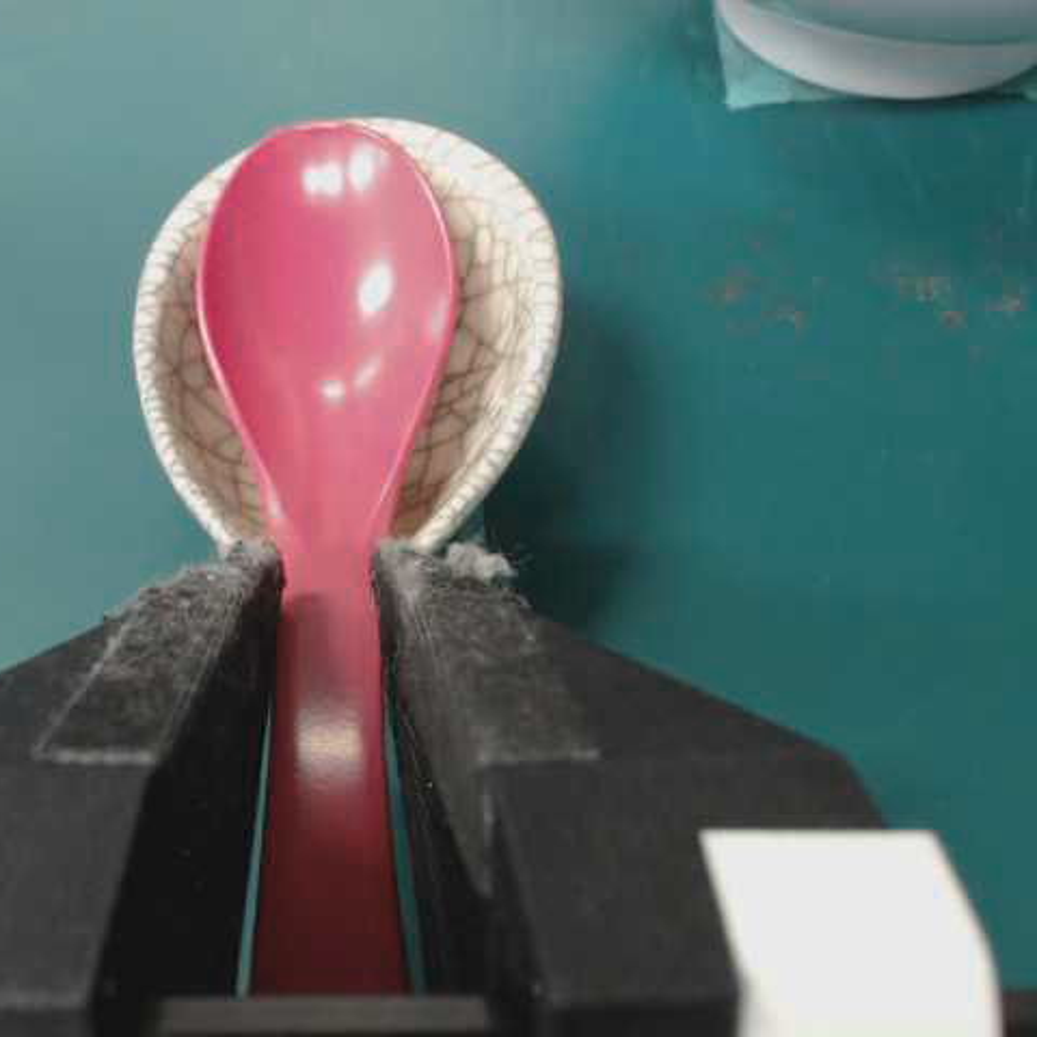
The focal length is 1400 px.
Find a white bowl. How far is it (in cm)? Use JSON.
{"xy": [856, 63], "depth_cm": 24.9}
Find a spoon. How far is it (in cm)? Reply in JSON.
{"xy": [329, 271], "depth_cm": 20.3}
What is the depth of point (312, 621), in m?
0.164
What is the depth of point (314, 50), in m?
0.287
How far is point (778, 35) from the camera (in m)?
0.255
